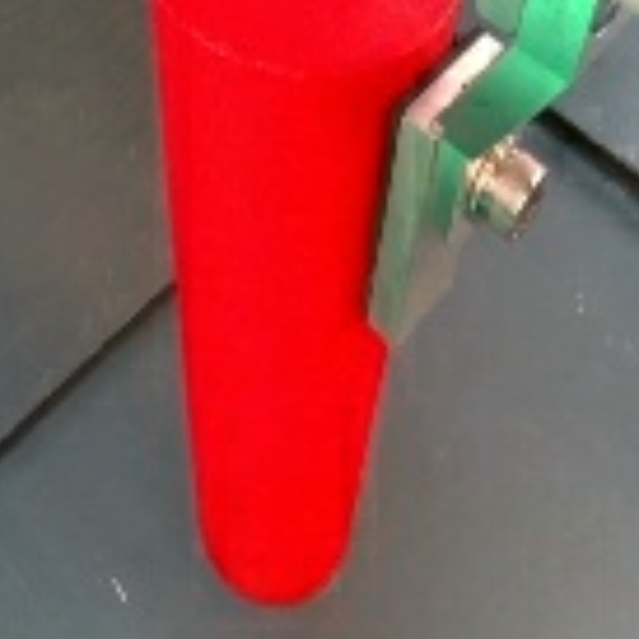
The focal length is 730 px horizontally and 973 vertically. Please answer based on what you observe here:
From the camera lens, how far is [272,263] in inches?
5.21

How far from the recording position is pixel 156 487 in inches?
9.24

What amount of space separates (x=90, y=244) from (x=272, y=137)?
0.481ft

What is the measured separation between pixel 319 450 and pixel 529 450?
0.11m

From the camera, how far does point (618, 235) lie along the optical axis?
304 mm

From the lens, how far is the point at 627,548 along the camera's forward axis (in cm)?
24.0

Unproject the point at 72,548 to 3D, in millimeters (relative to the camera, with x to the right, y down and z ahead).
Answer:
(-78, 54, 222)

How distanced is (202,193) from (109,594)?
0.409 feet

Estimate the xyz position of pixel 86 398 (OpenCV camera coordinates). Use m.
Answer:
(-0.081, 0.021, 0.247)

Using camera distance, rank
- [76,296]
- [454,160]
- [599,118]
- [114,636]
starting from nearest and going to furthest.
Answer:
[454,160], [114,636], [76,296], [599,118]

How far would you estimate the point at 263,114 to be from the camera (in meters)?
0.11

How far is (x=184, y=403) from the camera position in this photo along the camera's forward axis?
25.1cm

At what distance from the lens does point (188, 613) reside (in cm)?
21.7

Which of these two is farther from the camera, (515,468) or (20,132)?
(515,468)

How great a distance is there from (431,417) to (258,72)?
0.17 meters

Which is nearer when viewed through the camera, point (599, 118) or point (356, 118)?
point (356, 118)

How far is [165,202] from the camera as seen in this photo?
26.1 cm

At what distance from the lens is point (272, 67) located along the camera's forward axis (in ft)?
0.35

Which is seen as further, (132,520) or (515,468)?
(515,468)

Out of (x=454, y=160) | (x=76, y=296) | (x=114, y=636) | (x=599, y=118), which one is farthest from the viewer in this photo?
(x=599, y=118)

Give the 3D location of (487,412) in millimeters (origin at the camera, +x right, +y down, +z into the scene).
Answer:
(58, 24, 259)

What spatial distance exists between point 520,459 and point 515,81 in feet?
0.51
